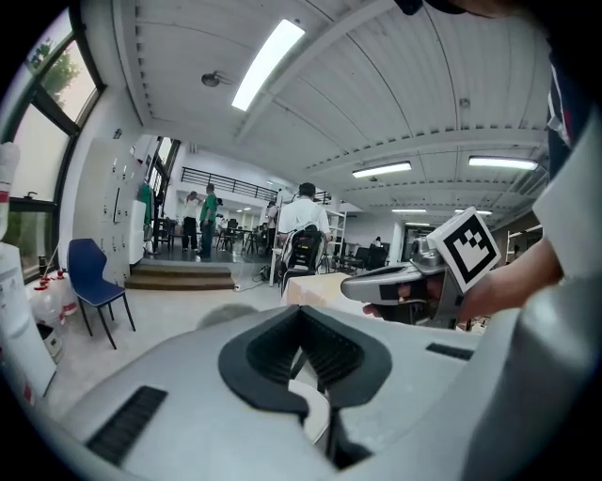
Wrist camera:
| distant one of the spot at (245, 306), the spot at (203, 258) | the spot at (203, 258) |
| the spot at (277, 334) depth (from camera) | 0.08 m |
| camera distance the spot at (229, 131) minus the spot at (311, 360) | 2.08 m |
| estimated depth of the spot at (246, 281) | 2.74 m |
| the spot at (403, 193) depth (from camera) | 3.70 m |
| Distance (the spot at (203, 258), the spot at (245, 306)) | 2.89 m |
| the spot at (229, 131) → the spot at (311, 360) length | 3.24 m |
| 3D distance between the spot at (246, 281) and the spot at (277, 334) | 2.99 m |
